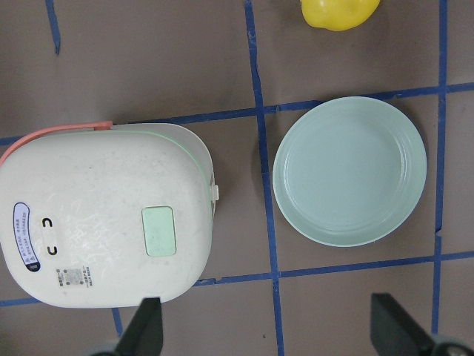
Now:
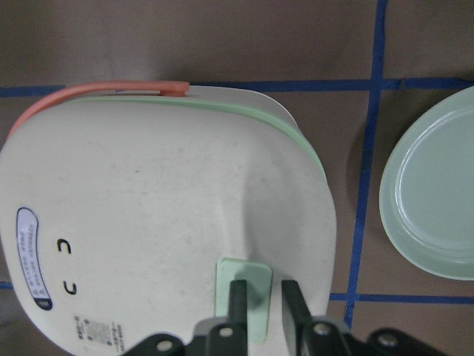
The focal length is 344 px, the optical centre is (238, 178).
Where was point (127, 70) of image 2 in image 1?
[81, 119]
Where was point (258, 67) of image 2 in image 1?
[175, 107]
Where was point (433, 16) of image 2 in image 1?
[288, 61]
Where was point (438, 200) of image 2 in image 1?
[319, 188]
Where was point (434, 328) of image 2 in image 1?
[343, 293]
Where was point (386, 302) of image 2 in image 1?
[302, 276]
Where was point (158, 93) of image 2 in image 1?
[93, 127]
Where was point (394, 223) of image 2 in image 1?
[290, 209]
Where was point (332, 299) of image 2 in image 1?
[260, 278]
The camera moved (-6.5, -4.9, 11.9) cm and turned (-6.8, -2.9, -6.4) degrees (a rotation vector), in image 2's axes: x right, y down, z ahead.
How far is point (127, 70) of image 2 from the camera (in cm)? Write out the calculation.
Same point in image 1: (81, 119)
Lens distortion: small
Without the rotation = (81, 119) rotated by (6.8, 2.9, 6.4) degrees = (107, 61)
Shift in x = 107 - 127 = -20 px
Pixels from centre = 107 - 238 = -131 px
Depth = (focal length · move right - pixels from centre · move ahead) / shift = (344 · (-6.5) - (-131) · 11.9) / (-20) = (-2236 - (-1558.9)) / (-20) = -677.1 / (-20) = 33.9 cm
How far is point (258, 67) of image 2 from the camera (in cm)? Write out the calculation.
Same point in image 1: (175, 107)
Lens distortion: small
Without the rotation = (175, 107) rotated by (6.8, 2.9, 6.4) degrees = (202, 58)
Shift in x = 202 - 258 = -56 px
Pixels from centre = 202 - 238 = -36 px
Depth = (focal length · move right - pixels from centre · move ahead) / shift = (344 · (-6.5) - (-36) · 11.9) / (-56) = (-2236 - (-428.4)) / (-56) = -1807.6 / (-56) = 32.3 cm
